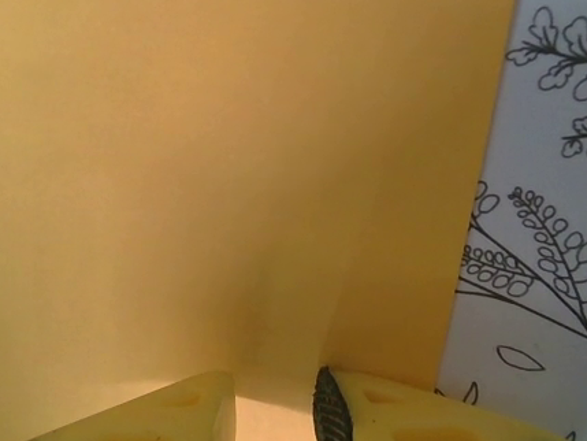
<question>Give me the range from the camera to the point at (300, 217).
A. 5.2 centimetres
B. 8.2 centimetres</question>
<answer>B. 8.2 centimetres</answer>
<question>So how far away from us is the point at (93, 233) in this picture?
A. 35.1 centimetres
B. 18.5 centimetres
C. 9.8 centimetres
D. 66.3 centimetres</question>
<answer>C. 9.8 centimetres</answer>
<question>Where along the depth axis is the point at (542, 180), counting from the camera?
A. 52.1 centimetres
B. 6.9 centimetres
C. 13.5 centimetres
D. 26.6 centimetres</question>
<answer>B. 6.9 centimetres</answer>
